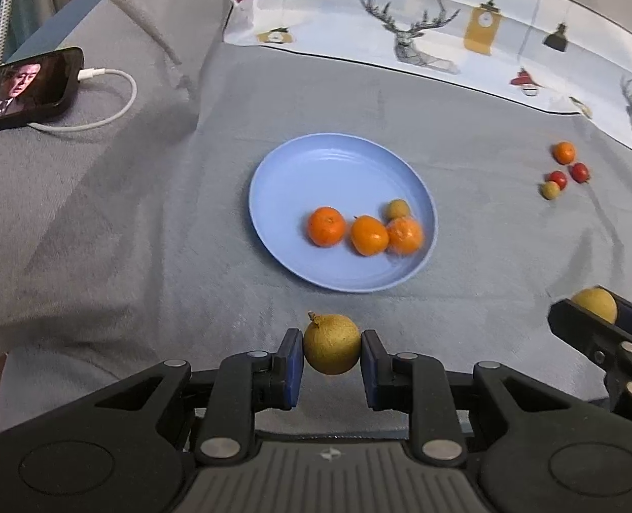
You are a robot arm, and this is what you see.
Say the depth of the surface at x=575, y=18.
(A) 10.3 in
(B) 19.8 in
(B) 19.8 in
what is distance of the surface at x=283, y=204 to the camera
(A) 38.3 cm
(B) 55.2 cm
(A) 38.3 cm
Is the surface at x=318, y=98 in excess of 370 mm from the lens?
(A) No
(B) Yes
(B) Yes
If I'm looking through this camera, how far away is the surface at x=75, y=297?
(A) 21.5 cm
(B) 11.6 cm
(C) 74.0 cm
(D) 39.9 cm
(A) 21.5 cm
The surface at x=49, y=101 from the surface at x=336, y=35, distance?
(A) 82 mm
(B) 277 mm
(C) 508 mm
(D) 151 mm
(C) 508 mm
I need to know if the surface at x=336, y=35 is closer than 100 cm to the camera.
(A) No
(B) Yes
(B) Yes
